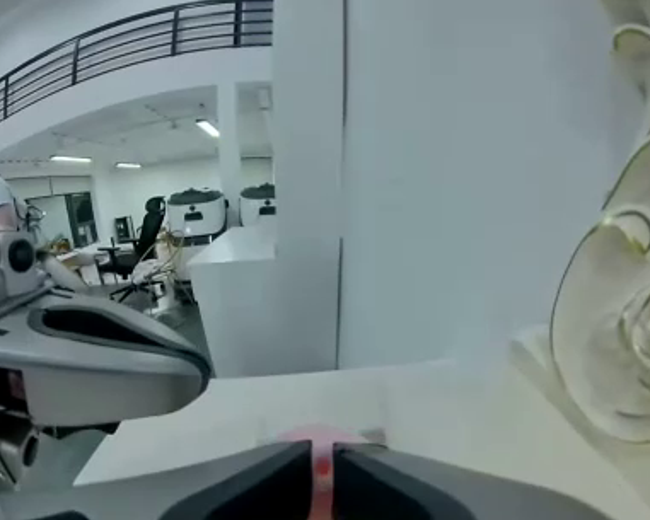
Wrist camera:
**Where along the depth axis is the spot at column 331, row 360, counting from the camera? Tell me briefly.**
That's 1171 millimeters.

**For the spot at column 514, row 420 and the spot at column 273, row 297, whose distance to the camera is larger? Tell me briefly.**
The more distant is the spot at column 273, row 297.

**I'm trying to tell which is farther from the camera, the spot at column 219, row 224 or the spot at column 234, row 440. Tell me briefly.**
The more distant is the spot at column 219, row 224.

